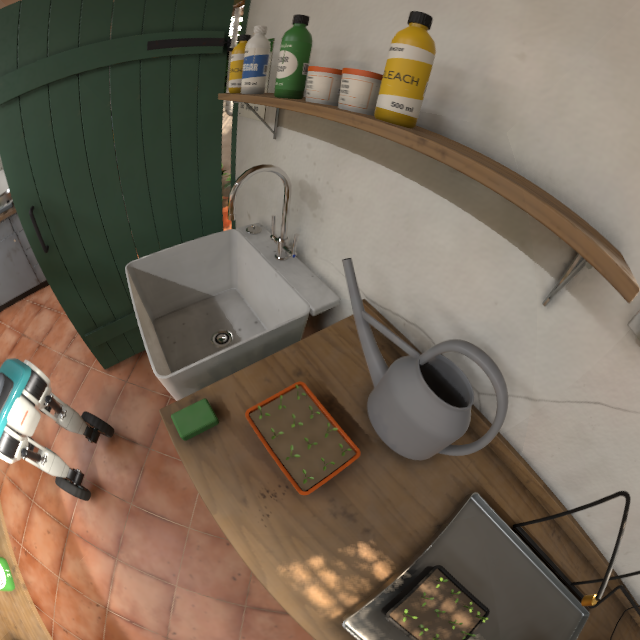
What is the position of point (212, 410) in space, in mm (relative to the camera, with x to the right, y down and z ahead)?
(-223, 188, 524)

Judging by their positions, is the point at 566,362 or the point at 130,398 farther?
the point at 130,398

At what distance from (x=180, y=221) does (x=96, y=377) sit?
3.761 ft

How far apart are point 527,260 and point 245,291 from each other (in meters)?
1.08

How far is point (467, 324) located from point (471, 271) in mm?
122

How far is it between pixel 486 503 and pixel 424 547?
0.18 meters

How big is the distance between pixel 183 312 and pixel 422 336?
3.245 ft

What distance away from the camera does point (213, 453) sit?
19.23 inches

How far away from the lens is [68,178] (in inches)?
26.23

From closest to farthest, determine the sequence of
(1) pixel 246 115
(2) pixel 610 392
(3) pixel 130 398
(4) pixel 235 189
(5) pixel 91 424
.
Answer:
(2) pixel 610 392 < (4) pixel 235 189 < (1) pixel 246 115 < (5) pixel 91 424 < (3) pixel 130 398

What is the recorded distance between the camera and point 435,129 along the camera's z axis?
16.52 inches

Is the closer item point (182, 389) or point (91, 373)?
point (182, 389)

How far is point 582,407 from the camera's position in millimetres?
357

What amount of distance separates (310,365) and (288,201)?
0.51 m

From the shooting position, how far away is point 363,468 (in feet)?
1.70

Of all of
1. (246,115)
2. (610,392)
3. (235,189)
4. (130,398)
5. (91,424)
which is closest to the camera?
(610,392)

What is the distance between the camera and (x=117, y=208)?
919 millimetres

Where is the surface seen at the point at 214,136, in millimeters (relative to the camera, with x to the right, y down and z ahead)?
(-482, -838, 1005)

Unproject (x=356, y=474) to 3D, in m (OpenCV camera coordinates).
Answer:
(0.075, 0.319, 0.506)

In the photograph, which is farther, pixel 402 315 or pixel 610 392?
pixel 402 315

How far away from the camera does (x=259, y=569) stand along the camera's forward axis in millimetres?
347

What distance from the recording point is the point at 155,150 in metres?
0.87

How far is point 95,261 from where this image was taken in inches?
38.76
